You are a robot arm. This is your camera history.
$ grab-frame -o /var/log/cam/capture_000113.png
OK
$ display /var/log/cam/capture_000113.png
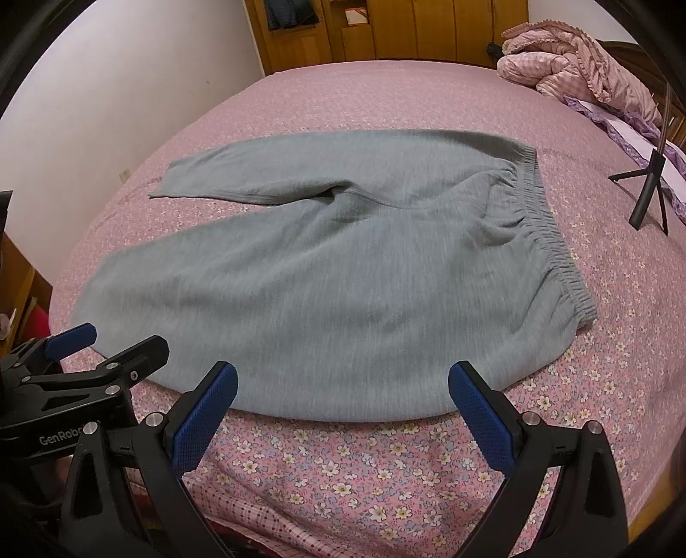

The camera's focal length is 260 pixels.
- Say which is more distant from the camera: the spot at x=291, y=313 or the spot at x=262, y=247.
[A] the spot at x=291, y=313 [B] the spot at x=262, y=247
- [B]
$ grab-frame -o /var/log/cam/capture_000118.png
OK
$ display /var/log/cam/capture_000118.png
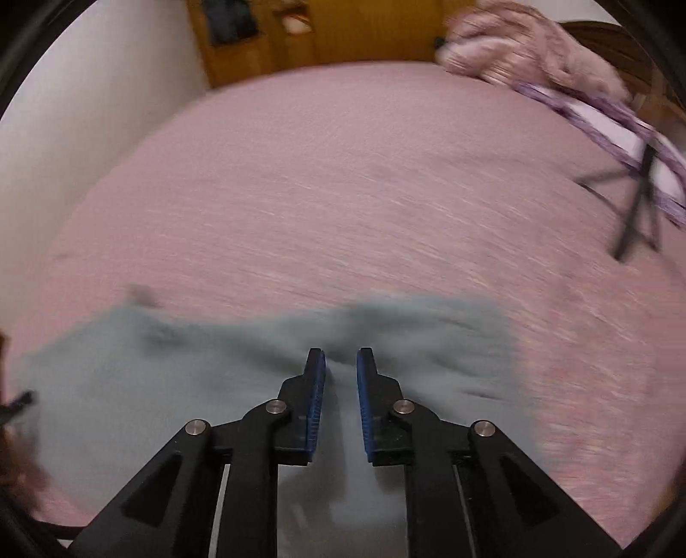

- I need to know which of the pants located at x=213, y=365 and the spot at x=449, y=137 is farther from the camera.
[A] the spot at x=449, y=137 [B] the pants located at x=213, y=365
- [A]
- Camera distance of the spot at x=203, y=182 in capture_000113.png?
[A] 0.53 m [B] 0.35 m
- [B]
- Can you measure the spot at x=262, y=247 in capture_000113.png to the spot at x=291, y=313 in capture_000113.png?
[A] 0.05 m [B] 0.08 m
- [B]
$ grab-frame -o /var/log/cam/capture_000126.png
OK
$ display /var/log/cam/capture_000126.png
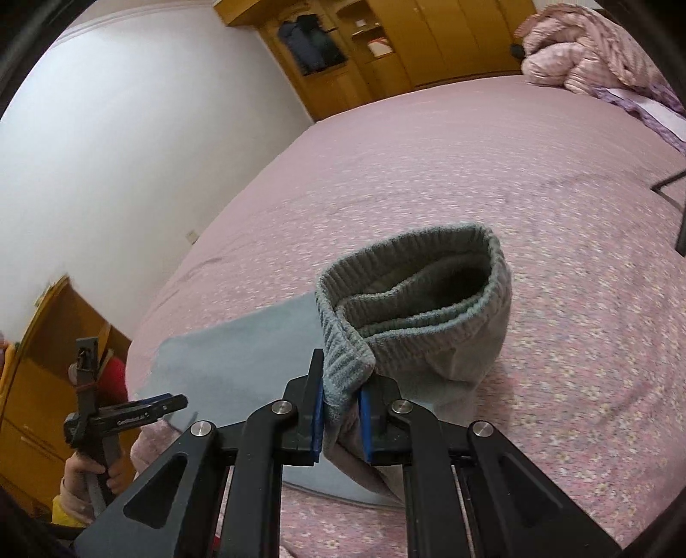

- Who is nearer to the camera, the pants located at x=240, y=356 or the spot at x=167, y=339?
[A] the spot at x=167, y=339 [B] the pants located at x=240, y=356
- [B]
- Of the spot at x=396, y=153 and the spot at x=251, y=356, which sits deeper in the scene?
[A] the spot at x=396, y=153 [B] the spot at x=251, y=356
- [A]
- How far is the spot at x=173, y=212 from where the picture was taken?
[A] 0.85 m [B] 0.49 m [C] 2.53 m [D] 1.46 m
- [D]
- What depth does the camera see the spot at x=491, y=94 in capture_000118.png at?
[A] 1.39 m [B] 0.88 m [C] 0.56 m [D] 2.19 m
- [C]
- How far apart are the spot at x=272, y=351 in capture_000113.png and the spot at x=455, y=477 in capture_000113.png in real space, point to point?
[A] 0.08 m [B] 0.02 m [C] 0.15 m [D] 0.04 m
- [C]
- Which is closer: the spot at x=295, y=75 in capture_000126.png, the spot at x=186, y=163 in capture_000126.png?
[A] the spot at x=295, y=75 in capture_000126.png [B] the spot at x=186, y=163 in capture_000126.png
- [B]
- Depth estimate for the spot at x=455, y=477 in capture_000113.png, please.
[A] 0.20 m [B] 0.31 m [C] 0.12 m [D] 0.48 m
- [C]
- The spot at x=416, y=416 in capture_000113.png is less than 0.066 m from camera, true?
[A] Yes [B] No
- [B]
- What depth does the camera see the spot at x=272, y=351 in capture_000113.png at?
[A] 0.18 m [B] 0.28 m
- [A]
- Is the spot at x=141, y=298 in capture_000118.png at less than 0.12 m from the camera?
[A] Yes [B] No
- [B]
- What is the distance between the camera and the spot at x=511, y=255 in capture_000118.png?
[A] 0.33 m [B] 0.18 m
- [B]
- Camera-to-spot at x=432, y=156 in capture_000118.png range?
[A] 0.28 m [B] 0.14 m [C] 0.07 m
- [A]
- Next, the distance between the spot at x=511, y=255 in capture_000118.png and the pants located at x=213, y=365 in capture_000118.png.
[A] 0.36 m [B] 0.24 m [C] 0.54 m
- [B]
